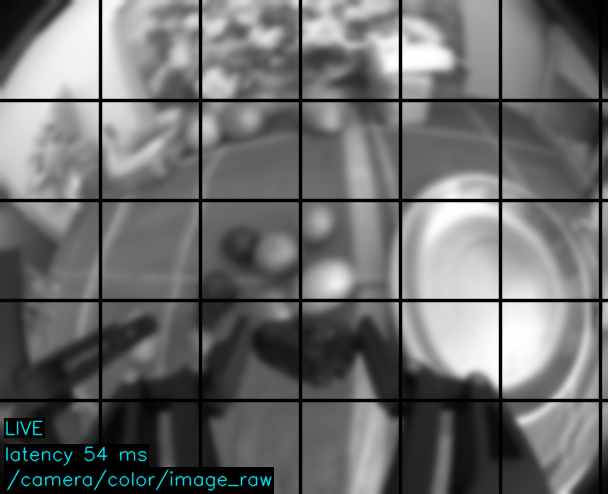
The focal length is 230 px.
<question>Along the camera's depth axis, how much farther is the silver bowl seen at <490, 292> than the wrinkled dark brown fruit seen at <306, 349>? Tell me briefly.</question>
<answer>5.6 centimetres farther.</answer>
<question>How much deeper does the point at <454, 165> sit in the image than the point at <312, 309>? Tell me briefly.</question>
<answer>Around 5.2 centimetres, I think.</answer>
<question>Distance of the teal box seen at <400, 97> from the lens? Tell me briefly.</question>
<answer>Somewhere near 22.8 centimetres.</answer>
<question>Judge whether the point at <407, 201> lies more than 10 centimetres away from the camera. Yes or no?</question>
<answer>yes</answer>
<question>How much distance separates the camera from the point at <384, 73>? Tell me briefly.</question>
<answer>Looks like 20.8 centimetres.</answer>
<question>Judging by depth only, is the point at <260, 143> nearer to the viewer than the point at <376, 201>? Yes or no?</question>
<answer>no</answer>
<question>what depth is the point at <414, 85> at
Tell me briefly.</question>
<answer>Looks like 20.9 centimetres.</answer>
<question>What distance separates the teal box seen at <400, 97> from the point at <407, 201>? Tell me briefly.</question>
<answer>About 15.8 centimetres apart.</answer>
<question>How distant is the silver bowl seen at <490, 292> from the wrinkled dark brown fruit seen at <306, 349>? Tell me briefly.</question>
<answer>It's about 17.2 centimetres.</answer>
